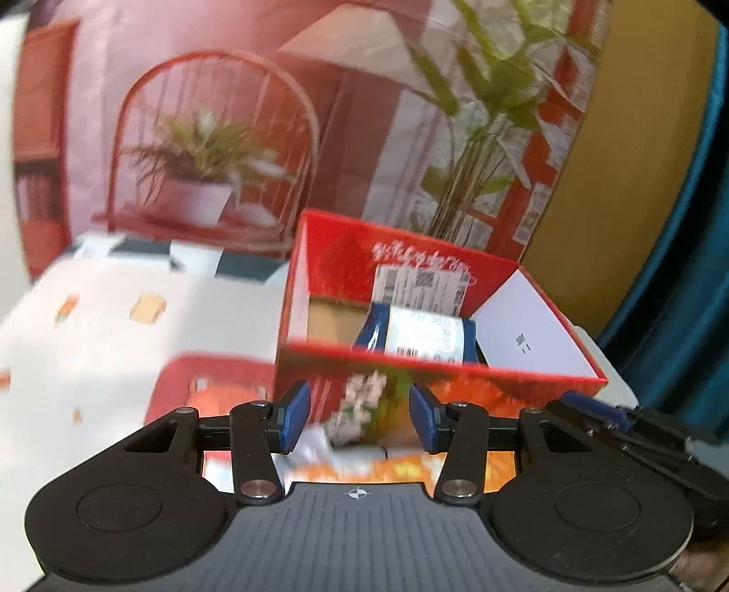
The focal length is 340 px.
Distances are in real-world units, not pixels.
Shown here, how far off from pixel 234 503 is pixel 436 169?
2.062 feet

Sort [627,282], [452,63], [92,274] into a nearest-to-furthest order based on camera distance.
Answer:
[92,274], [452,63], [627,282]

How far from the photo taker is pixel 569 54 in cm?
43.4

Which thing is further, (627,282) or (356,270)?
(627,282)

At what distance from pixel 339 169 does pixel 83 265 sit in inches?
17.87

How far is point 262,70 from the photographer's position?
17.43 inches

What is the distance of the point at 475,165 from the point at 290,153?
1.128 ft

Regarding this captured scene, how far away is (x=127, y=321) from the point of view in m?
0.321

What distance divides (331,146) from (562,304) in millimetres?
654

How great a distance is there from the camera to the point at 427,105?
51.0 centimetres

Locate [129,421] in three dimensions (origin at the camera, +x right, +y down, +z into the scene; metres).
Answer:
(-0.199, 0.100, 0.233)

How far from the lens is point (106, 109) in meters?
0.415

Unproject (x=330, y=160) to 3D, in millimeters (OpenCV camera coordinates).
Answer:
(-49, -253, 559)

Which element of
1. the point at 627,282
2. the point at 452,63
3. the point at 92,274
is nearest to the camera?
the point at 92,274

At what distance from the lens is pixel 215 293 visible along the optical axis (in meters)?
0.407

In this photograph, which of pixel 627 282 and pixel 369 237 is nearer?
pixel 369 237

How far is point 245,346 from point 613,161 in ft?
2.617

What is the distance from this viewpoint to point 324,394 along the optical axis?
0.726 feet

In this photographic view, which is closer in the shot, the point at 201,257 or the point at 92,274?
the point at 92,274

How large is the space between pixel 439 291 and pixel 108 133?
2.129 feet

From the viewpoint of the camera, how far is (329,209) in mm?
614

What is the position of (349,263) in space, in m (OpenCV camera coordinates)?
(-0.011, -0.049, 0.405)

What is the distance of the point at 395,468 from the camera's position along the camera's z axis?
0.753 ft
